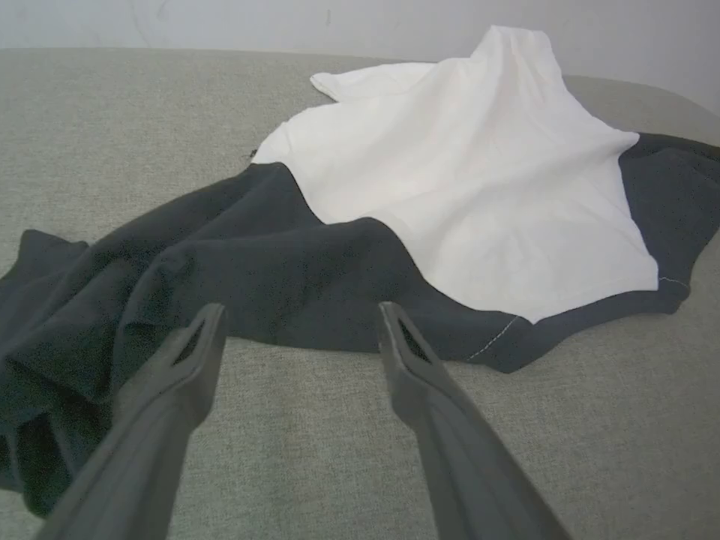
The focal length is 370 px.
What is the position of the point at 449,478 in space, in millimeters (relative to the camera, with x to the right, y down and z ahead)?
(15, 35, 65)

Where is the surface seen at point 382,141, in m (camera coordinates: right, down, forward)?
(0.014, -0.084, 0.244)

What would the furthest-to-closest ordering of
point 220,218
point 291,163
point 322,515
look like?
point 291,163, point 220,218, point 322,515

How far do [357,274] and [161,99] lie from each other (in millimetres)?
229

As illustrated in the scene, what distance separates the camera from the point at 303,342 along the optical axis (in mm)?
180

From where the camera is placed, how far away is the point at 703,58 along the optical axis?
73.7 cm

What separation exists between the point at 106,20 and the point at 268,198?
48.2 centimetres

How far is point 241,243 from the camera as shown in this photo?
168mm

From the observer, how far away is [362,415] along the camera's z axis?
6.90 inches

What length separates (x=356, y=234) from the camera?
0.181m

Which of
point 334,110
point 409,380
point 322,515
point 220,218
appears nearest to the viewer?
point 409,380

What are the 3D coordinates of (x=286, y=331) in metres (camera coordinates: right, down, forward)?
(-0.036, 0.030, 0.179)

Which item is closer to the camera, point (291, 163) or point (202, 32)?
point (291, 163)

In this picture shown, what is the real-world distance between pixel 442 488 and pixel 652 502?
0.205 meters

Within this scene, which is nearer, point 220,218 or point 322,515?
point 322,515

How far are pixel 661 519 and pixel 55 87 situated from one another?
49.5 centimetres

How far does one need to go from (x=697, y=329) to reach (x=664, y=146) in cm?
18.2

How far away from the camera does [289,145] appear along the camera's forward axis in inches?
8.92

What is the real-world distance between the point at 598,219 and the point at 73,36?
644 mm

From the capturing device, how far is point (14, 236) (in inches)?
6.94

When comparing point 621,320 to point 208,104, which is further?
point 208,104

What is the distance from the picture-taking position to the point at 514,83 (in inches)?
13.21

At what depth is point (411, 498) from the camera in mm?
169
